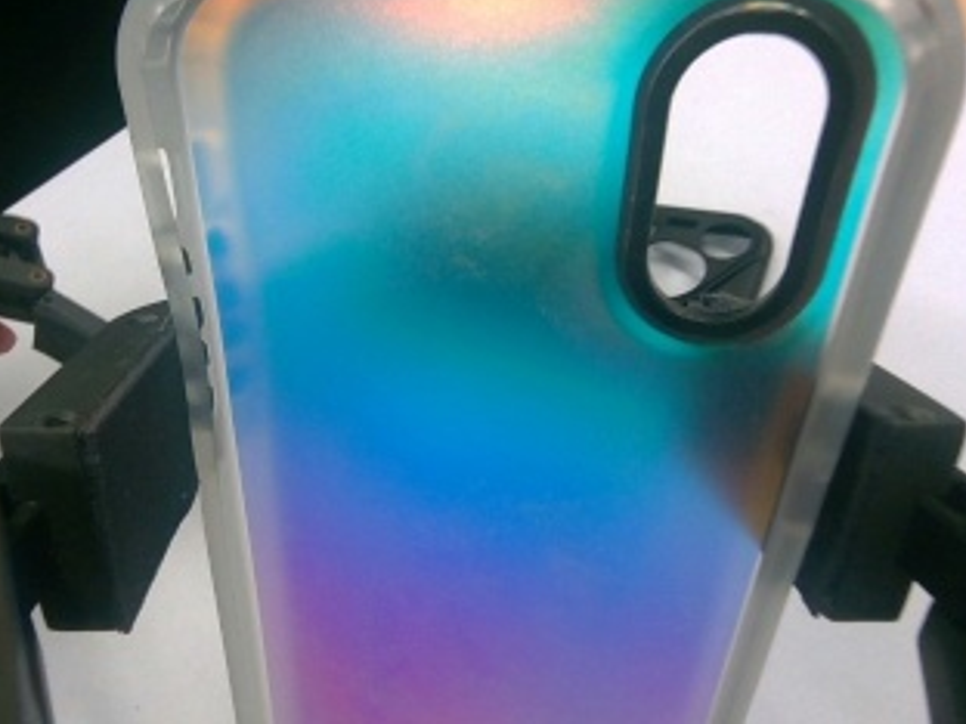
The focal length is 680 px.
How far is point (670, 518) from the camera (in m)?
0.09
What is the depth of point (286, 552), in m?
0.10
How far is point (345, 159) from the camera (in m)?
0.07
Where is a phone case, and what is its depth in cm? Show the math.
Location: (521, 437)
Edges: (184, 352), (871, 352)
Size in pixels = 871 - 184 = 687 px
Physical size ~ 8.1 cm
Distance from the camera = focal length * physical size / size in pixels = 680 * 8.1 / 687 = 8.0 cm
